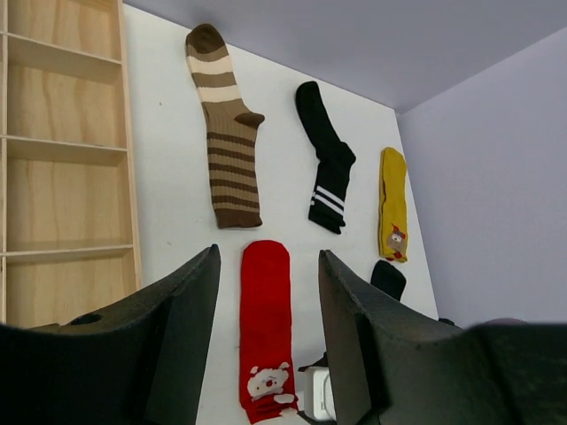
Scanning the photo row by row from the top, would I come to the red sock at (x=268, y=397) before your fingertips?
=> No.
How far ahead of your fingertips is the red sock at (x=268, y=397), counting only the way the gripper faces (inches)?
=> About 0.8 in, forward only.
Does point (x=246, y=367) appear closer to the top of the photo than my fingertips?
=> No.
